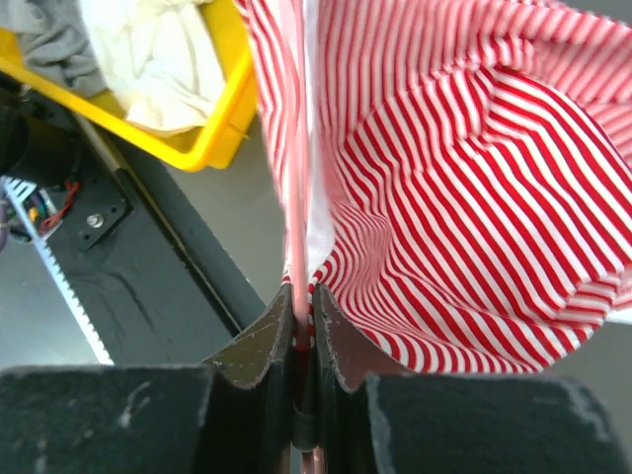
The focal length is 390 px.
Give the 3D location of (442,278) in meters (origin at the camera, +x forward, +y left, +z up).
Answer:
(0.250, -0.082, -0.025)

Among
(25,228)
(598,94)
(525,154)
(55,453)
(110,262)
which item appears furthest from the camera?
(25,228)

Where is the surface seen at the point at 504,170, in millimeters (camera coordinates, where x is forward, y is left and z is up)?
(247, -121, 45)

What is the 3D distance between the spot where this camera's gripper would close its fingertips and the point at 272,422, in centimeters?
10.1

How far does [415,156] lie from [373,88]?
0.054m

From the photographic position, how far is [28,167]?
13.68 inches

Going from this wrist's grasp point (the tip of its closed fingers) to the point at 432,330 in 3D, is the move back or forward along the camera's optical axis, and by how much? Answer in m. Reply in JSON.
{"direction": "forward", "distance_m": 0.088}

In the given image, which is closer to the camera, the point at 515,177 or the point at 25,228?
the point at 515,177

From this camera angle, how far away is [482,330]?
0.232 meters

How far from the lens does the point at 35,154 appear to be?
0.345 metres

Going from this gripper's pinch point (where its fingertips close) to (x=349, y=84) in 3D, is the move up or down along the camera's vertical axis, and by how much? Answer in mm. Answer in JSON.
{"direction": "up", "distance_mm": 120}

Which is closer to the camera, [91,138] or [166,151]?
[166,151]

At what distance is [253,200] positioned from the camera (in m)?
0.346

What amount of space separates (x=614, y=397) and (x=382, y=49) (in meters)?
0.275

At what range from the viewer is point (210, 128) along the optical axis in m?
0.292

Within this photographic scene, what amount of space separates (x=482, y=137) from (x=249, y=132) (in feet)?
0.652

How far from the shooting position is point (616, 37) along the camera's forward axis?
240mm

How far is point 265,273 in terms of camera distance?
33.7cm

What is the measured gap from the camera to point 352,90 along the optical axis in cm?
24.9

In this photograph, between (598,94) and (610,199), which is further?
(598,94)

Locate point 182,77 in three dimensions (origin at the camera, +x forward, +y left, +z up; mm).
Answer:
(363, 126, 154)

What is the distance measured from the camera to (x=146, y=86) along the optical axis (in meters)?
0.352

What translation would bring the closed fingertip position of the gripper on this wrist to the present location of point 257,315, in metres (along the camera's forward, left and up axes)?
(0.196, 0.049, -0.047)

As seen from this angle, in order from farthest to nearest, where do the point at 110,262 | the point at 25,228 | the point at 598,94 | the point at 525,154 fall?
the point at 25,228, the point at 110,262, the point at 598,94, the point at 525,154

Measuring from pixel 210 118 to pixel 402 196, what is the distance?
15.5cm

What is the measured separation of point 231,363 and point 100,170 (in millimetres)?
379

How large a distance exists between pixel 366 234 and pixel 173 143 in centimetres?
20.2
